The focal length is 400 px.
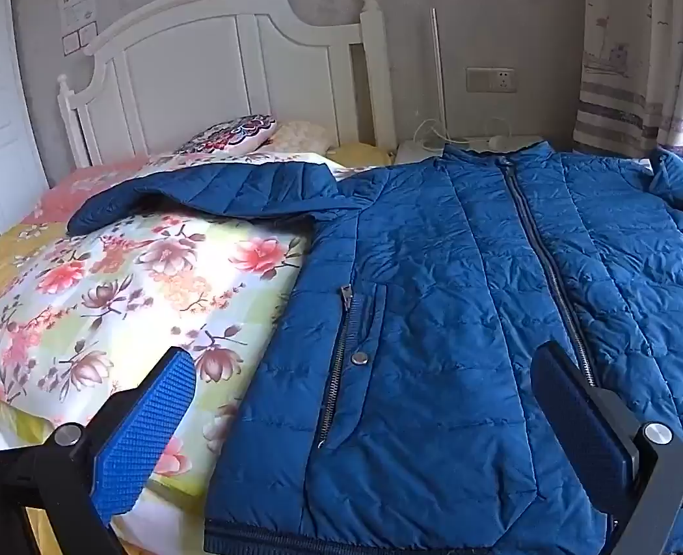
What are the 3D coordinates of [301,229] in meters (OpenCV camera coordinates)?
(-0.056, -0.067, 0.558)

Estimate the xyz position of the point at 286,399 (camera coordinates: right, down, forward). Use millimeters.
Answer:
(-42, 93, 293)

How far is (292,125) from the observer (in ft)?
4.332

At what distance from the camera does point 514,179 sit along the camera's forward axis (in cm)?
56.1

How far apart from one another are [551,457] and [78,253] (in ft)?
1.944

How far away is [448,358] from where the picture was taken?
0.293 m

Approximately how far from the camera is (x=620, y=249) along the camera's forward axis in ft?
1.190

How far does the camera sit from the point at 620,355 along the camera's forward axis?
0.249 m

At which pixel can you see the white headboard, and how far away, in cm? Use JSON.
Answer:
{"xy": [225, 67], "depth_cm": 131.4}

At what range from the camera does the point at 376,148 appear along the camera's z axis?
52.13 inches

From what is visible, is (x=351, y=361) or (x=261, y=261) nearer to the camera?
(x=351, y=361)

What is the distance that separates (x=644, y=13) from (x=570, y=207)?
30.38 inches

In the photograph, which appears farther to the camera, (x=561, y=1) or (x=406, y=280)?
(x=561, y=1)

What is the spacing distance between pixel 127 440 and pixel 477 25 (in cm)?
142.0

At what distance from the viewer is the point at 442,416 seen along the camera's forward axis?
0.834ft

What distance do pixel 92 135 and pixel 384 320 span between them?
1912mm

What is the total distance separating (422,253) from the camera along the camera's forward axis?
1.400ft

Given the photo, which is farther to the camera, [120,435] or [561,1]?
[561,1]
